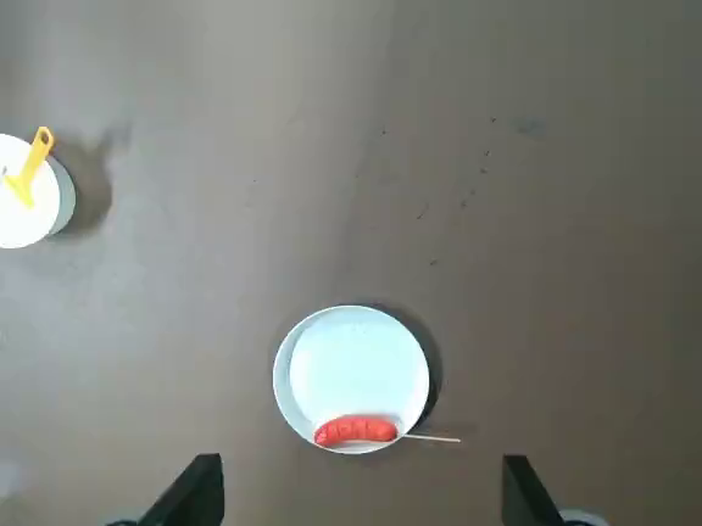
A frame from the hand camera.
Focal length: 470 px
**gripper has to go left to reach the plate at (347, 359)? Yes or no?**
Yes.

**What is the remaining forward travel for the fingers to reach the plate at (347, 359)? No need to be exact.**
404 millimeters.

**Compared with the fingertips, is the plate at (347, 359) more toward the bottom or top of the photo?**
Top.

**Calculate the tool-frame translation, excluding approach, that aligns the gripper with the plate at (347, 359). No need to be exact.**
45 millimeters left and 71 millimeters down.

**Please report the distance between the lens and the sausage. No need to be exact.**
555 millimeters.

